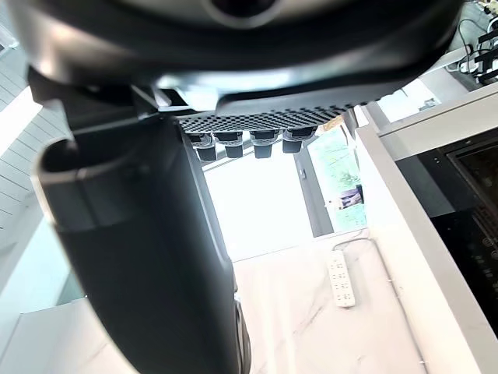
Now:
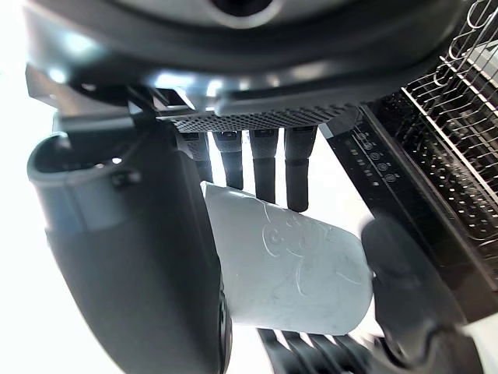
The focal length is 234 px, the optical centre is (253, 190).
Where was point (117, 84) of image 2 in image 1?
on the gripper
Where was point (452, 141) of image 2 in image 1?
out of view
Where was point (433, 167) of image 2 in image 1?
out of view
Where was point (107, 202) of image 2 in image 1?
moved
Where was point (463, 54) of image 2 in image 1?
out of view
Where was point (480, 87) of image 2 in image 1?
out of view
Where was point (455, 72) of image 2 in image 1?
out of view
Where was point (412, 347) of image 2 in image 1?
out of view
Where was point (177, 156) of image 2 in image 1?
on the gripper
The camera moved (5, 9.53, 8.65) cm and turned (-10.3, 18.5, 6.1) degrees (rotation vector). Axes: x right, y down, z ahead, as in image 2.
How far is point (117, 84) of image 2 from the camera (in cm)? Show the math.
In image 1: it moves with the camera, so can't triangulate
Depth ≈ 4.6 cm
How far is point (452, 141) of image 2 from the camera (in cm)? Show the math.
In image 1: out of view, so can't triangulate
Depth ≈ 44.0 cm
